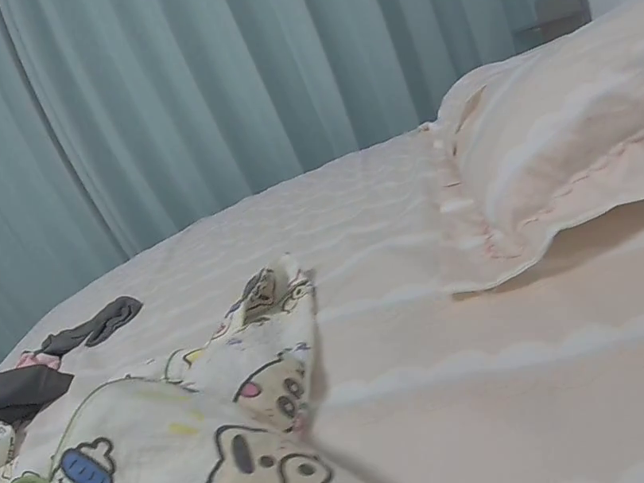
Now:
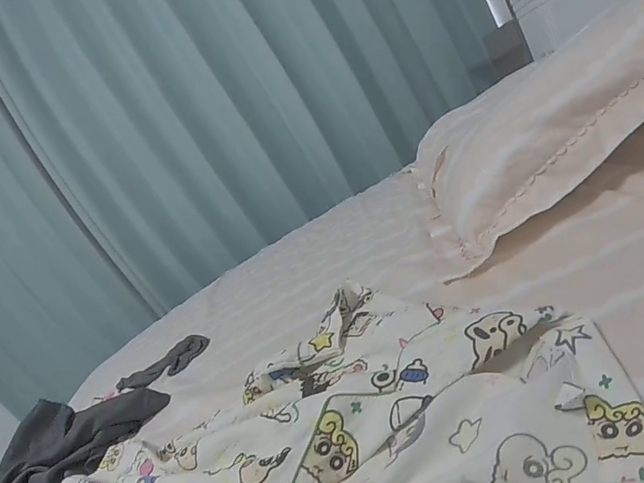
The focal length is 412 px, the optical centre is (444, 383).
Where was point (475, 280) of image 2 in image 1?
[505, 298]
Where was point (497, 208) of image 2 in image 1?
[558, 182]
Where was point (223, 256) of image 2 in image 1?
[207, 201]
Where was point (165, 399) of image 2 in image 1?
[66, 382]
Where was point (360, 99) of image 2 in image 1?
[384, 46]
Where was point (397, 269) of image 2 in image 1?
[380, 253]
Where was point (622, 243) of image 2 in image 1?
out of view
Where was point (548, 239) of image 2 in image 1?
[638, 250]
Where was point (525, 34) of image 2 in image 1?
out of view
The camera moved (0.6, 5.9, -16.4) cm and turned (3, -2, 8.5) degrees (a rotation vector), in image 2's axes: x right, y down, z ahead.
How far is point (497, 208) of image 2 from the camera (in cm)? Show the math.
Match in image 1: (558, 182)
Lens distortion: too large to triangulate
Depth by eye ≈ 39.6 cm
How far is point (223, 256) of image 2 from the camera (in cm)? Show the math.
Match in image 1: (207, 201)
Lens distortion: too large to triangulate
Depth by eye ≈ 150.2 cm
